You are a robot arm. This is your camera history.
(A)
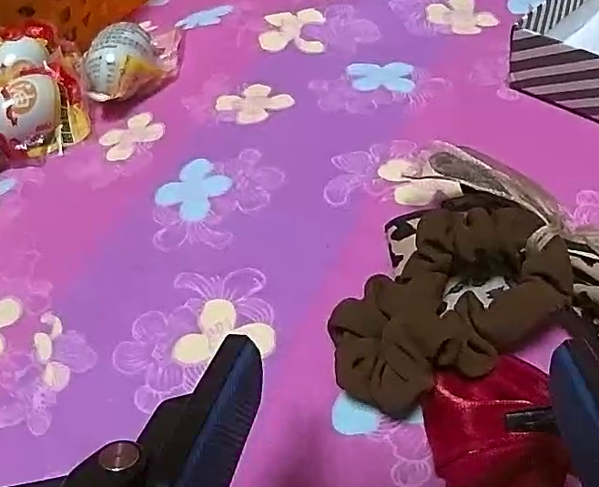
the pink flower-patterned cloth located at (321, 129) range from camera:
278 mm
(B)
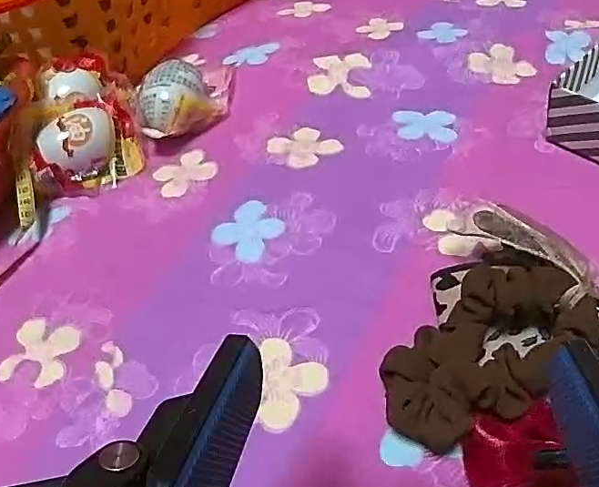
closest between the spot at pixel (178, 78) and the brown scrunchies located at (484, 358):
The brown scrunchies located at (484, 358)
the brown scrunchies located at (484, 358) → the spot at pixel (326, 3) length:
391 mm
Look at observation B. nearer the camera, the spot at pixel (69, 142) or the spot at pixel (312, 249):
The spot at pixel (312, 249)
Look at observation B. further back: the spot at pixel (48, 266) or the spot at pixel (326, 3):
The spot at pixel (326, 3)
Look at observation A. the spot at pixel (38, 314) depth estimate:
228 mm
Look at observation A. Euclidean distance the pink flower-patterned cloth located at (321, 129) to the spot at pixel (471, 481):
188 mm
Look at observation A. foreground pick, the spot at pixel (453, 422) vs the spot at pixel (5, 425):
The spot at pixel (453, 422)
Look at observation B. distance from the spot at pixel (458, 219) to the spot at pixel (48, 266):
222 mm
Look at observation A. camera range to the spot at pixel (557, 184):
224 mm
